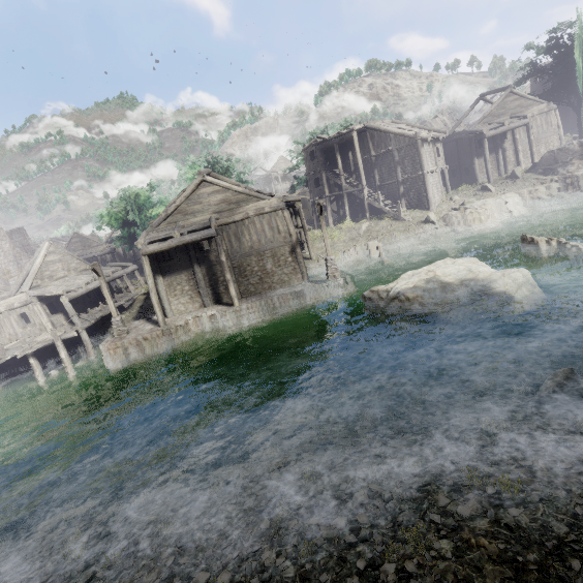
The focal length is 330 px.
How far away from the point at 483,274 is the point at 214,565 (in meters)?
13.8

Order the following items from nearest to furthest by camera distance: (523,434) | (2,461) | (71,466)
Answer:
(523,434) < (71,466) < (2,461)

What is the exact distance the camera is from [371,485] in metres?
6.42

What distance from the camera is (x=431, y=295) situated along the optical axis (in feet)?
45.1

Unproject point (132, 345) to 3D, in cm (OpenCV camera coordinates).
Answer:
(-954, 324, 1962)

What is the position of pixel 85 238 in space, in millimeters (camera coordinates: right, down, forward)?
(-31654, -8199, 49671)

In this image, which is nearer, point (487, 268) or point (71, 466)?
point (71, 466)

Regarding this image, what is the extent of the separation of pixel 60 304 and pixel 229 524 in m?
24.5

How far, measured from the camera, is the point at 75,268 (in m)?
27.6

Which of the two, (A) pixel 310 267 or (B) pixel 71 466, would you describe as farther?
(A) pixel 310 267

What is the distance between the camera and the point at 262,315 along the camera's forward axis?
21.2 metres

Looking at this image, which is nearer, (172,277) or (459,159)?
(172,277)

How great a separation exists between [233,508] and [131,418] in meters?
8.20

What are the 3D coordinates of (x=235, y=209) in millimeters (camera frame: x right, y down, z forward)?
(-3787, -5505, 21904)

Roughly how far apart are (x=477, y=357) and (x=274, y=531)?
8.07 meters

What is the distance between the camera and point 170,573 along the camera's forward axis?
5.71 m

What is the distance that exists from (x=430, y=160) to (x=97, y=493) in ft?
110

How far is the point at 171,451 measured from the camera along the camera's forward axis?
10.1 metres

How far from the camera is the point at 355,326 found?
16010mm

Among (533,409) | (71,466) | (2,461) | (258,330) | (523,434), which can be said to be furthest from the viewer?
(258,330)

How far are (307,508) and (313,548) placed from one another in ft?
3.04

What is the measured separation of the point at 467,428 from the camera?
737 centimetres

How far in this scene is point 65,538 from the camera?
7.55 m
